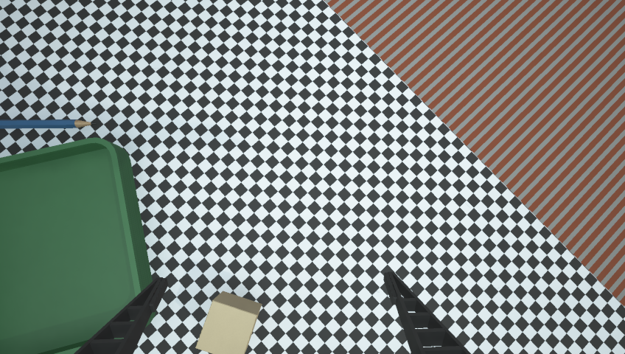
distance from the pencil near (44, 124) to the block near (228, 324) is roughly 9.0 inches
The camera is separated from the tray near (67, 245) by 10.4 inches.
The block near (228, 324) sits 9.1 inches from the camera.
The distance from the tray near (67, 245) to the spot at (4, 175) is 3.2 inches.
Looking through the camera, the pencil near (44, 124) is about 10.7 inches away.
